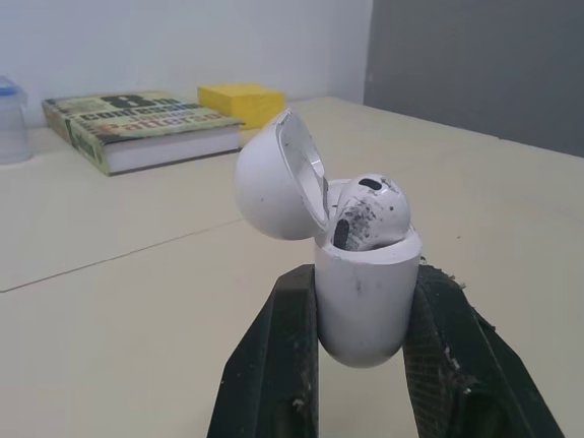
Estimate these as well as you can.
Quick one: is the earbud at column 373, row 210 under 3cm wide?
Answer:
Yep.
